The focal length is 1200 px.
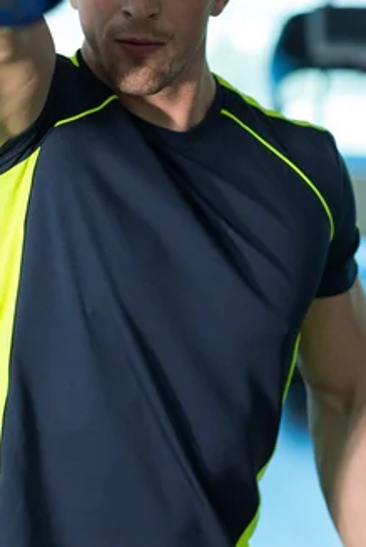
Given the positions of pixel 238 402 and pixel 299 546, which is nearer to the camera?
pixel 238 402

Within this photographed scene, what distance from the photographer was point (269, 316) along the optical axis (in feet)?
4.02

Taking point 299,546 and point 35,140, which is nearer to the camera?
point 35,140

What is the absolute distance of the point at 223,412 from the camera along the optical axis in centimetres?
121

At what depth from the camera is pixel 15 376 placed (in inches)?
46.4

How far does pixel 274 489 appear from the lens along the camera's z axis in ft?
10.7

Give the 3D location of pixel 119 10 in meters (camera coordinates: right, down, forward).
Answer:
(-0.06, -0.26, 1.17)

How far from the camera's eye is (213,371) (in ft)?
3.95

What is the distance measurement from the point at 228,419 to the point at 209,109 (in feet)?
1.10

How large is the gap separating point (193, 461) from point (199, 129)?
1.13 ft

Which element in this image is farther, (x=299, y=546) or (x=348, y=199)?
(x=299, y=546)

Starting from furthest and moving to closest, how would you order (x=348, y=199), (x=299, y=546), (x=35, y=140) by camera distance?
(x=299, y=546) > (x=348, y=199) > (x=35, y=140)

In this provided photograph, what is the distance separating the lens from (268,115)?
136 centimetres

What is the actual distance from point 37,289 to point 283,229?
0.27 metres

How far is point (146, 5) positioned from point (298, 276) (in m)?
0.32

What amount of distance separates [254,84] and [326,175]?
600cm

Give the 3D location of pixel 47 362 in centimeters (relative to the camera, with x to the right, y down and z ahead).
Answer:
(-13, 9, 117)

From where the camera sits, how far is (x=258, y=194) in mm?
1265

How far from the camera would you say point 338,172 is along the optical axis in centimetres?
134

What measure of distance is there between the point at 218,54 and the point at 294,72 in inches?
159

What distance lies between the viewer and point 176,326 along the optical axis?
119 centimetres

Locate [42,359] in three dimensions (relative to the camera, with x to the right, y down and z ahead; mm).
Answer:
(-136, 83, 1172)

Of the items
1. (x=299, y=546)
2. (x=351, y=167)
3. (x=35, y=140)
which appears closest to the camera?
(x=35, y=140)
